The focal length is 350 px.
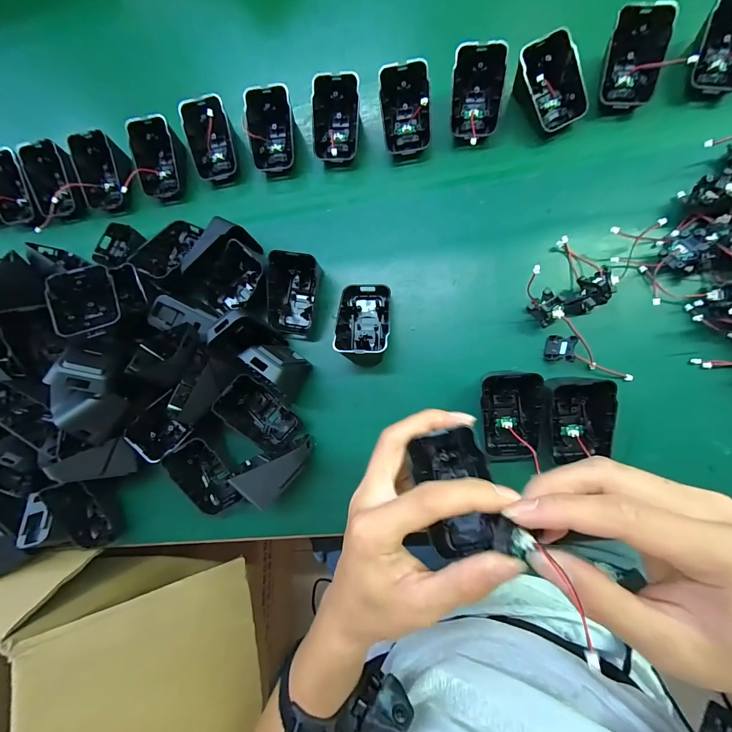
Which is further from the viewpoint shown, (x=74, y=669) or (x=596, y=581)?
(x=74, y=669)

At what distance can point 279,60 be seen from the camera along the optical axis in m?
0.692

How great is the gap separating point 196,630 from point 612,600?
1.178ft

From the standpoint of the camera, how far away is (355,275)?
12.63 inches

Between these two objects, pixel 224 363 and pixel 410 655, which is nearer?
pixel 224 363

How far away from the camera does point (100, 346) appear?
277 mm

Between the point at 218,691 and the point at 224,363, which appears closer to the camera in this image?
the point at 224,363

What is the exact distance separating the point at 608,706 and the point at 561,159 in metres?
0.438

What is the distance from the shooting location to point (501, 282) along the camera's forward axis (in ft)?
0.992

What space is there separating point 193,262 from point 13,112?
0.650m

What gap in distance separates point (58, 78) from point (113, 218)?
453 mm

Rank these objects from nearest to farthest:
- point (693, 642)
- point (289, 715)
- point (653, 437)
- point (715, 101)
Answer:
point (693, 642) < point (289, 715) < point (653, 437) < point (715, 101)

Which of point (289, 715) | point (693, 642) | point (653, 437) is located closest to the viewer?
point (693, 642)

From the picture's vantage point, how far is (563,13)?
68.6 centimetres

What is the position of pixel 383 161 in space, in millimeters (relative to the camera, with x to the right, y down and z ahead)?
(18, -206, 348)

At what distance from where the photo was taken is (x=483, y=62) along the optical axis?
30.2cm

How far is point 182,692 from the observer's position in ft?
1.022

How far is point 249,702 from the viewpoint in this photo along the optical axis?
33.0cm

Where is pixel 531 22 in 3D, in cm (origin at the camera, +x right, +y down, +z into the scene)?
(33.8, -70.4, 70.9)

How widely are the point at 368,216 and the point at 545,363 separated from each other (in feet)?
0.690

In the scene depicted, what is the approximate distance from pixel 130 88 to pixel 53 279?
0.626 meters

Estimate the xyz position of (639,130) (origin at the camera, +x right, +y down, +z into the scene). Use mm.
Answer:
(246, -211, 311)

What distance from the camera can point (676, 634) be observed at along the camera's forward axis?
0.483 ft
